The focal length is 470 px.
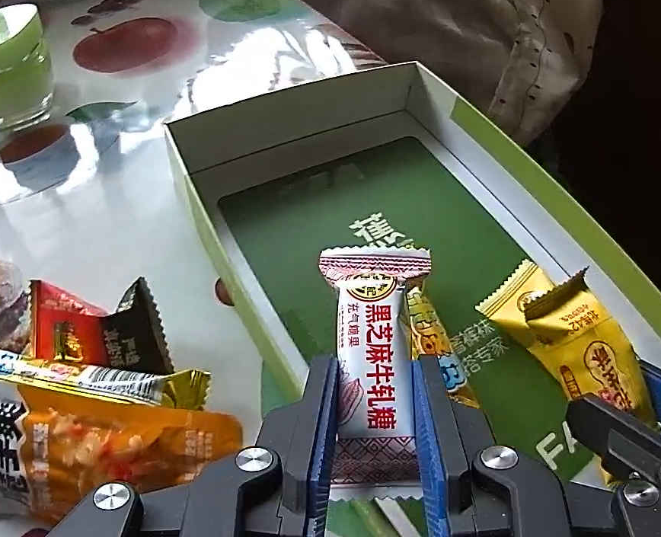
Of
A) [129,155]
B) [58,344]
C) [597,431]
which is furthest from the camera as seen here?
[129,155]

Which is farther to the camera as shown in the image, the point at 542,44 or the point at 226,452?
the point at 542,44

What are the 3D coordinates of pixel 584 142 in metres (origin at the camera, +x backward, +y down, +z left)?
(-0.766, -0.237, -0.476)

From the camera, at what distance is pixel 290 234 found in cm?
20.9

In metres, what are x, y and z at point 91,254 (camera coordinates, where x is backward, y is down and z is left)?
(-0.194, -0.005, 0.110)

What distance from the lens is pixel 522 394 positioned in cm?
17.0

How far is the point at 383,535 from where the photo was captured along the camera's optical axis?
12.7 cm

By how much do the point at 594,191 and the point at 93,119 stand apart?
33.80 inches

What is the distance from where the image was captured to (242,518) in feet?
0.226

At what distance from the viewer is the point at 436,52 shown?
0.523 metres

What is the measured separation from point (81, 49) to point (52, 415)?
0.925 ft

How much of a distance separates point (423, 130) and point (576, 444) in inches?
7.36

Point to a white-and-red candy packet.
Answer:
[372, 377]

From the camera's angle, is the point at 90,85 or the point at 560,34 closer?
the point at 90,85

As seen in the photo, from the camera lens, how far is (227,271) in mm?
166

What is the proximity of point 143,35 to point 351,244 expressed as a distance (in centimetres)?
24.5

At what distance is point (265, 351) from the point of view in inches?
6.37

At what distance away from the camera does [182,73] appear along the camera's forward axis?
0.277 meters
